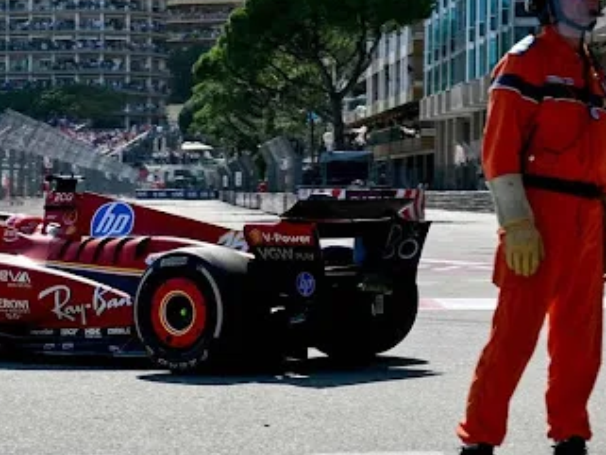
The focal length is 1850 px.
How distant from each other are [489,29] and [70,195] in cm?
6949

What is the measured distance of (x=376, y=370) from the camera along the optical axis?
10.9 metres

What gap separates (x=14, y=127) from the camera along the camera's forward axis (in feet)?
148

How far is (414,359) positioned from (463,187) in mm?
67613

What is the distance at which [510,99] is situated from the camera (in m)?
6.73

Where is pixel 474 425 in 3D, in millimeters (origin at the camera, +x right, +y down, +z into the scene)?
(610, 704, 6626)

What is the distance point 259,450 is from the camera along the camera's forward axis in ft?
25.0

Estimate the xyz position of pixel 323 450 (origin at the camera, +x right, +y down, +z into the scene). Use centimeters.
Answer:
(8, 91, 760)

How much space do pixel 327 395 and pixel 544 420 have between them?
1356 millimetres

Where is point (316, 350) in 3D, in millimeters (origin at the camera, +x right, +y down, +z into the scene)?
(88, 822, 12432)

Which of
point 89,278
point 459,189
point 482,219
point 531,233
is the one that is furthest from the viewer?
point 459,189

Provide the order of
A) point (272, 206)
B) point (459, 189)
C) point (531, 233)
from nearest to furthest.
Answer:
point (531, 233) < point (272, 206) < point (459, 189)

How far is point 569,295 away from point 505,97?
753 millimetres

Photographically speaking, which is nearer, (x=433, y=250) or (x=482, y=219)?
(x=433, y=250)

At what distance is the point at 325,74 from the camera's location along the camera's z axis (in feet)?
261

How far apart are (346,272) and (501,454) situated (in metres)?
3.51

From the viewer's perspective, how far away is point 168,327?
34.3 ft

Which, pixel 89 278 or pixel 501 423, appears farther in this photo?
pixel 89 278

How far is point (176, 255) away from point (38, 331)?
1.37 meters

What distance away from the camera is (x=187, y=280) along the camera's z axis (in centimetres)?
1032

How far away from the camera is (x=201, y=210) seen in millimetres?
67480

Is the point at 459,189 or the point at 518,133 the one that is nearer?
the point at 518,133

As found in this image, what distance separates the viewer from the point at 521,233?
6544mm
